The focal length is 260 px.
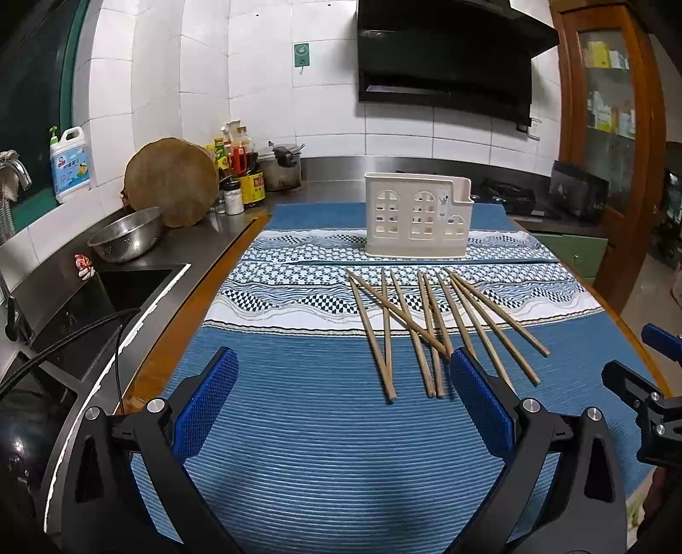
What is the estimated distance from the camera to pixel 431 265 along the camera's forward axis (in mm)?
446

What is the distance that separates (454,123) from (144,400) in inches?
56.55

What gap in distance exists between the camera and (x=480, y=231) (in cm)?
57.9

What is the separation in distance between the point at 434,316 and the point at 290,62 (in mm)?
1240

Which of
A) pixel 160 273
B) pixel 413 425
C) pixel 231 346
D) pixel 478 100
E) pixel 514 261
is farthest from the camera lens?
pixel 478 100

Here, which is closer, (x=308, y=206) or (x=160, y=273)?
(x=160, y=273)

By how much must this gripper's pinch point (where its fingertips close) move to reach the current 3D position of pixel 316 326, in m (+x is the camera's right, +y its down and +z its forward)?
(-0.034, 0.029, 0.196)

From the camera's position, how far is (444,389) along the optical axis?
0.781ft

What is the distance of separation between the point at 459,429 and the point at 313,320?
0.220 metres

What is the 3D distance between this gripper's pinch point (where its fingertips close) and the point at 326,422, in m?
0.131

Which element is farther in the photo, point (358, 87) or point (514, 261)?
point (358, 87)

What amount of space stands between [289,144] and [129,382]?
1.056m

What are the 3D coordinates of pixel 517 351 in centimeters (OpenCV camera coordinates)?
(21.0, 9.1, 25.8)

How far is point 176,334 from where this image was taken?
1.048 ft

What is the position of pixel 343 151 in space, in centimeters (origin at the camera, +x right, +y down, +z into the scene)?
(0.0, -58.6, 114.2)

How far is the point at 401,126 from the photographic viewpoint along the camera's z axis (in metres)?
1.070

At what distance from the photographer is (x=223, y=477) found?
0.157m

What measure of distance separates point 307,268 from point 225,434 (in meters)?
0.294

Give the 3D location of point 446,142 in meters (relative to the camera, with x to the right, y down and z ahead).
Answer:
(0.504, -0.648, 1.098)

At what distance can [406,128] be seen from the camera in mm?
1073

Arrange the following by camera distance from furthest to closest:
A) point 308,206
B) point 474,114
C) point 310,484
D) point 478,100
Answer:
point 474,114, point 478,100, point 308,206, point 310,484

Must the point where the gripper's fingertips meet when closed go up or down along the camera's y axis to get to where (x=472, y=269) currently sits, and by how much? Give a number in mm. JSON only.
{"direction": "up", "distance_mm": 46}

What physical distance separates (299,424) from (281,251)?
0.341 metres

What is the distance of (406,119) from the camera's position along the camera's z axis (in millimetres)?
1052

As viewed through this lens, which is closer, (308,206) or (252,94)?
(308,206)

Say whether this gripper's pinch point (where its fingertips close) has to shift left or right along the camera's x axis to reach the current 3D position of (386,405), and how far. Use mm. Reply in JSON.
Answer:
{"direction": "right", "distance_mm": 41}

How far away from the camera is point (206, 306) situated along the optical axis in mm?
371
